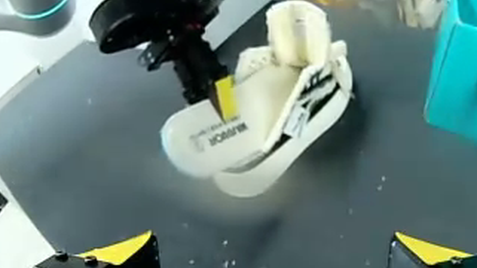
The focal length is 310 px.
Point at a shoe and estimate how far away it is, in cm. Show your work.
Pixel: (309, 75)
Opposite edges: (234, 74), (309, 144)
Apparent size = √((309 - 234)² + (144 - 74)²) = 103 px
True size ≈ 11.7 cm
Distance = focal length × true size / apparent size = 310 × 11.7 / 103 = 35.2 cm
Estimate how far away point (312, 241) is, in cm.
29.5
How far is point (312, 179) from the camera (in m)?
0.349
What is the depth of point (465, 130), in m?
0.367
